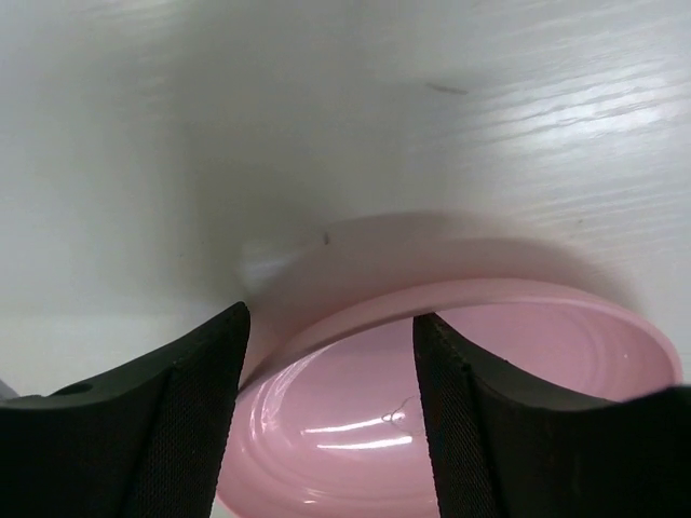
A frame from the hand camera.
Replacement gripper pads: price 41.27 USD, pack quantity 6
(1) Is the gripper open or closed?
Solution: It is open
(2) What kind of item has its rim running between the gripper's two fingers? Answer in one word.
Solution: Dish
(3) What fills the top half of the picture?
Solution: A pale, shiny flat surface
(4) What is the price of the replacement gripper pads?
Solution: The replacement gripper pads cost 41.27 USD.
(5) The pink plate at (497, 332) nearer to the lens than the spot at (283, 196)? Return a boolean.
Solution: false
